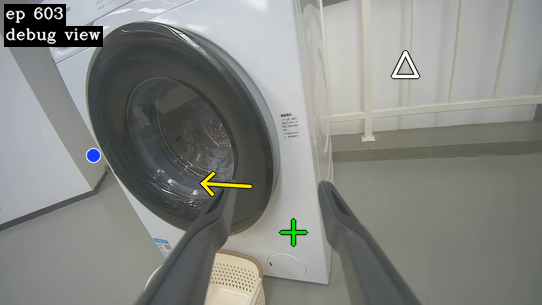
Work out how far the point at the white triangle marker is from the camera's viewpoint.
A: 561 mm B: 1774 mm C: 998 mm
C: 998 mm
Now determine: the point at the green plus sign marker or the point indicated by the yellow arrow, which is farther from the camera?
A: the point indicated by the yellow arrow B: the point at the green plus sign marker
A: the point indicated by the yellow arrow
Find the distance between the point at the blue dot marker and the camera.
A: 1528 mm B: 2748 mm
A: 1528 mm
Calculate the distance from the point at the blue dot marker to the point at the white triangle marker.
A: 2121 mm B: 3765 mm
A: 2121 mm
